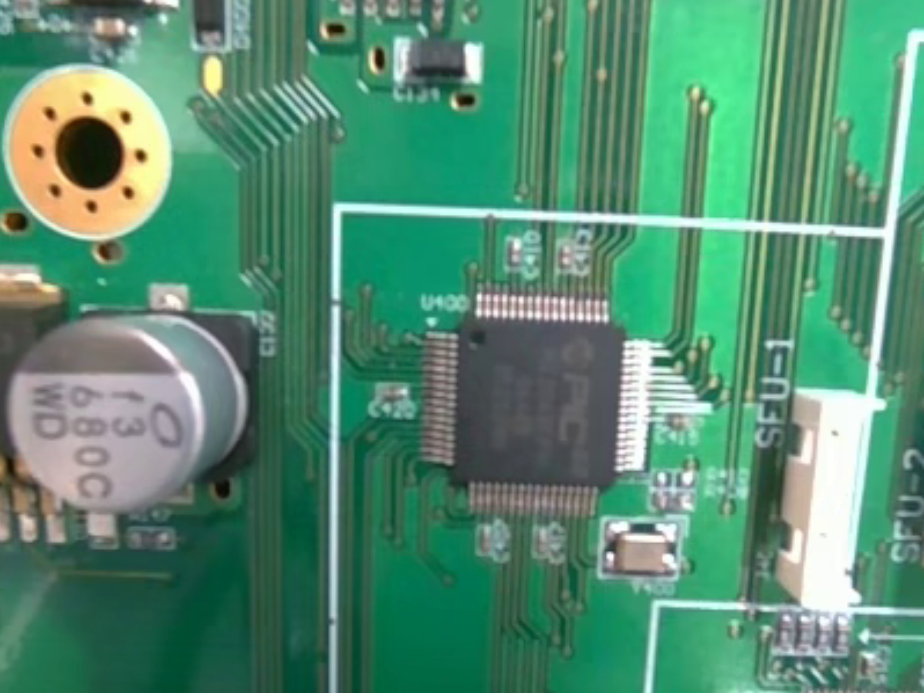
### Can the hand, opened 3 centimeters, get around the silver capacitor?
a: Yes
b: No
a

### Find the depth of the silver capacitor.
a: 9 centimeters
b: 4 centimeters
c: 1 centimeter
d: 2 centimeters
b

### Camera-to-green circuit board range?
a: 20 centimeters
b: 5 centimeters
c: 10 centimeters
b

